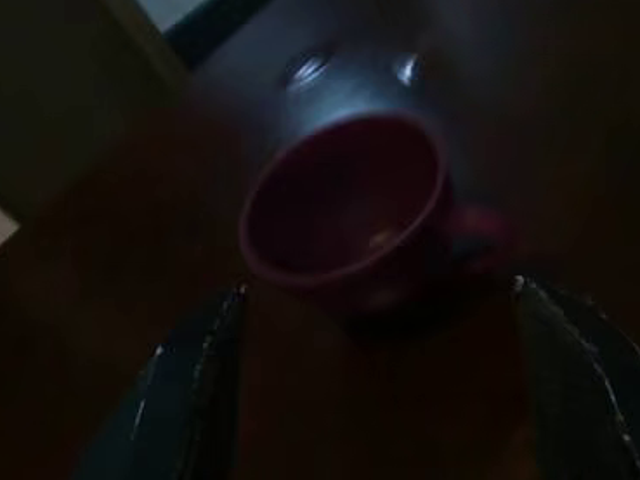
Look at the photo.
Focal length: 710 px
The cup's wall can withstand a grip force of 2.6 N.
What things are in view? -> A red cup on a dark surface, with two dark gripper fingers at the bottom edges.
how far is it the spot at [626, 184] to the spot at [614, 78]
In inches, please. Just the number. -> 2.7
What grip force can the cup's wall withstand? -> 2.6 N
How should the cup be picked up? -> Grip it gently by the handle or around its sides, without squeezing too hard.
How far off is the cup at [351, 214] from the spot at [469, 278] (inches)? Just the number. -> 2.5
Can you tell how far the spot at [621, 104] is from the camera (inches)? Just the number. -> 13.1
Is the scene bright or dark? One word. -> Dark
Of the spot at [182, 408] and the cup at [351, 214], which lies nearer to the camera? -> spot at [182, 408]
